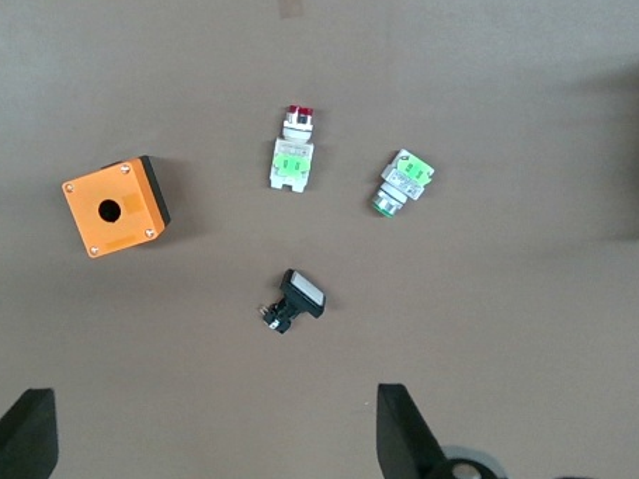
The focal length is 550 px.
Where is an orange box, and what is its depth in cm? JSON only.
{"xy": [117, 204], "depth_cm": 52.1}
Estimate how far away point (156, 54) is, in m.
0.55
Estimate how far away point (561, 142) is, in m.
0.54
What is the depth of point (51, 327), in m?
0.61
